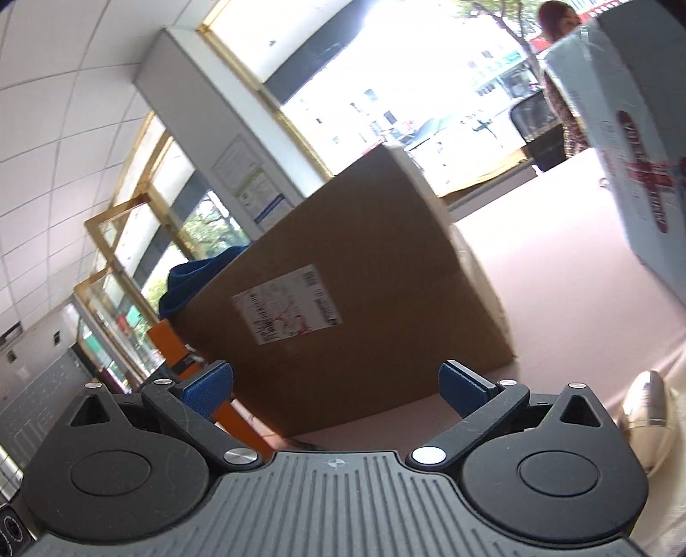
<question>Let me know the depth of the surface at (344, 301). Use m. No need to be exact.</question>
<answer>0.3</answer>
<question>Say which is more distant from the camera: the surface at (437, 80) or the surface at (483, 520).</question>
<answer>surface at (437, 80)</answer>
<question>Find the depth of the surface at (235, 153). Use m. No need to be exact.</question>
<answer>1.7</answer>
